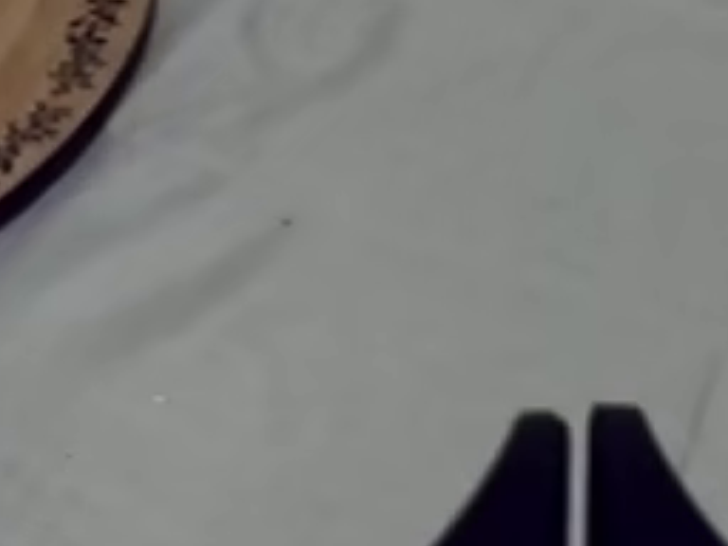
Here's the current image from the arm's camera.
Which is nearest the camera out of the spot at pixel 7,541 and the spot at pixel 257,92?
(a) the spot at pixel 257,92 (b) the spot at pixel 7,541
(b) the spot at pixel 7,541
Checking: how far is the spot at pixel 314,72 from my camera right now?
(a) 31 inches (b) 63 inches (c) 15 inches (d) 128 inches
(c) 15 inches
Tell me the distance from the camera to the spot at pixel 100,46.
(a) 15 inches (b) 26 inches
(a) 15 inches
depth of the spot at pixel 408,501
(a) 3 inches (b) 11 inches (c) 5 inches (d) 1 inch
(b) 11 inches
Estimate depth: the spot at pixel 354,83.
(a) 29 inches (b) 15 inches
(b) 15 inches
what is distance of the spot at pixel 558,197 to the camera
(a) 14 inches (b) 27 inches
(a) 14 inches
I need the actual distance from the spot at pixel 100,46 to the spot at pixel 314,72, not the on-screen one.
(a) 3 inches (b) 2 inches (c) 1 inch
(a) 3 inches
